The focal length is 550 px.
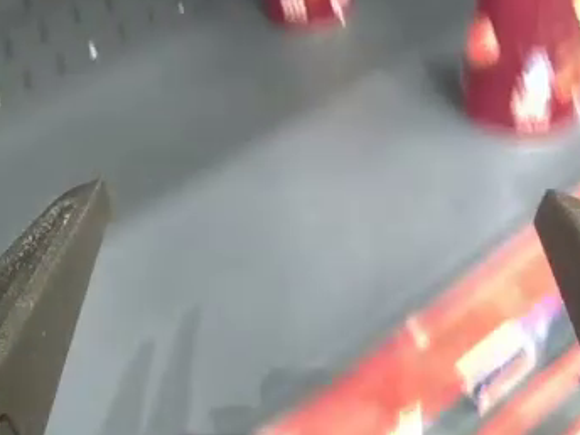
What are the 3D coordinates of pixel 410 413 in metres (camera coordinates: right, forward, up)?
(0.052, 0.237, -0.085)

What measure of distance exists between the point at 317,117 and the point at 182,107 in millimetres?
88

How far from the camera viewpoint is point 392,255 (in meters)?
0.269

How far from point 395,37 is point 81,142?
0.225 m

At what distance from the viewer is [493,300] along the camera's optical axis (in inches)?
10.06

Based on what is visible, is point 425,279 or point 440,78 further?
point 440,78

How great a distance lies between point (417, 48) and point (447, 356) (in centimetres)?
22.5

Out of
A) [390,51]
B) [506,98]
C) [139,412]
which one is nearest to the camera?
[139,412]

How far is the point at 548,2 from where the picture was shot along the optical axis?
261 millimetres

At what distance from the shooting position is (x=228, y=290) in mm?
263

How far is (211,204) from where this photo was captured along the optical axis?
301mm

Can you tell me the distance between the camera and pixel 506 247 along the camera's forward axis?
10.53 inches

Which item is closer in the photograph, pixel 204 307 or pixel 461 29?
pixel 204 307

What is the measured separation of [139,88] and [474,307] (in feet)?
0.844

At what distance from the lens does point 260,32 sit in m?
0.405

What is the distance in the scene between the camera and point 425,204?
0.949 ft

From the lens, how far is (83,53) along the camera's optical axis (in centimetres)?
38.1

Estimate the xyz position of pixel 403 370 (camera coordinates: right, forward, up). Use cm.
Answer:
(4.9, 23.6, -6.6)

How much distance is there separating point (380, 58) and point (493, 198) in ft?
0.457

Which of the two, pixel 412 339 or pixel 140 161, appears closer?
pixel 412 339

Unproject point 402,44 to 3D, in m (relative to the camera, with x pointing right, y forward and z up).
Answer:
(0.077, 0.386, 0.119)

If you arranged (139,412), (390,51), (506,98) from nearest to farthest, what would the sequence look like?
(139,412), (506,98), (390,51)

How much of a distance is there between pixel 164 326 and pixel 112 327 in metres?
0.025
